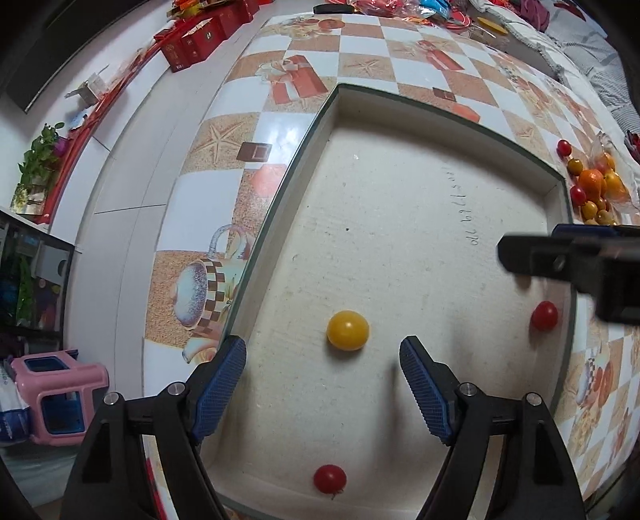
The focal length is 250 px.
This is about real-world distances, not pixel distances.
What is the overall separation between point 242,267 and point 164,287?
0.204ft

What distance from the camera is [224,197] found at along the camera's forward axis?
0.162 m

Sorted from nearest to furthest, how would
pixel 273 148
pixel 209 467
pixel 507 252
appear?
pixel 507 252, pixel 209 467, pixel 273 148

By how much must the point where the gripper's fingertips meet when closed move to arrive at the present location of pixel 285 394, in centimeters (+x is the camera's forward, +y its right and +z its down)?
(0.2, -2.2, 3.7)

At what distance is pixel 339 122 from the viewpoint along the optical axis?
174 millimetres

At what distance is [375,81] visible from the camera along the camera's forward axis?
19.2 cm

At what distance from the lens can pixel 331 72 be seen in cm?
19.7

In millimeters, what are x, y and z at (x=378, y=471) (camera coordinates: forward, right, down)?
(117, 36, 127)

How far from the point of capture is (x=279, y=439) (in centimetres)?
12.6

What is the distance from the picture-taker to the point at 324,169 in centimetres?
16.4

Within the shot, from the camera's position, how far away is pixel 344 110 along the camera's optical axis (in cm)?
16.7

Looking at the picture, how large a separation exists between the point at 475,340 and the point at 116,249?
121.5cm

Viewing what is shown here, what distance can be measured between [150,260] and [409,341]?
97.3 centimetres

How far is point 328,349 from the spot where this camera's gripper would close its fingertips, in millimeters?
12

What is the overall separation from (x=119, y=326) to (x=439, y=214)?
1.101m

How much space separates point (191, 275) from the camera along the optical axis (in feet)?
0.493

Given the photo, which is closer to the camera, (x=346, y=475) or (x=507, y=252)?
(x=507, y=252)

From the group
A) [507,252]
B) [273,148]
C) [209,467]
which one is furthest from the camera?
[273,148]

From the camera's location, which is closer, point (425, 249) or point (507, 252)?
point (507, 252)

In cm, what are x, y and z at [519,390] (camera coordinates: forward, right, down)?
(12.2, 14.4, 8.6)

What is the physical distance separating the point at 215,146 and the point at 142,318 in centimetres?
85.7

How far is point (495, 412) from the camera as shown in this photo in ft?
0.195

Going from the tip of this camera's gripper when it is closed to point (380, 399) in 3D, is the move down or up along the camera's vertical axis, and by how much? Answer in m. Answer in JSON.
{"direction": "down", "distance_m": 0.039}

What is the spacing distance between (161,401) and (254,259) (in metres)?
0.080

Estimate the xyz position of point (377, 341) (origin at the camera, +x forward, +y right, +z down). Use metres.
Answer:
(0.136, 0.032, 0.039)

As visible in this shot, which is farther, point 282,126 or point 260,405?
point 282,126

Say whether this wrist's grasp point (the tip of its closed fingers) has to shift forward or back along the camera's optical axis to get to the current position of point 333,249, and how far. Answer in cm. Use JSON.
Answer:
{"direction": "forward", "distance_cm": 2.0}
